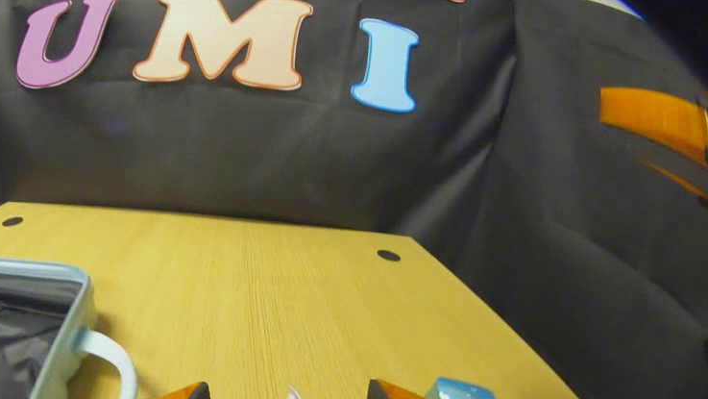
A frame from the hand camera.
From this vantage point, how far off is pixel (x=145, y=218)?
A. 59.3 inches
B. 27.3 inches
C. 18.5 inches
D. 40.2 inches
Answer: C.
Estimate the depth separation of pixel (x=479, y=110) relative to pixel (x=167, y=361).
A. 4.6 inches
B. 12.2 inches
C. 19.9 inches
D. 7.5 inches
Answer: C.
What is the distance between the camera and pixel (x=528, y=287)?
A. 39.6 inches
B. 26.5 inches
Answer: B.
Camera distance of pixel (x=134, y=271)?
A. 16.7 inches
B. 23.5 inches
C. 11.9 inches
D. 33.1 inches
Answer: C.
What's the camera depth reading for pixel (x=320, y=210)?
A. 26.2 inches
B. 44.6 inches
Answer: A.
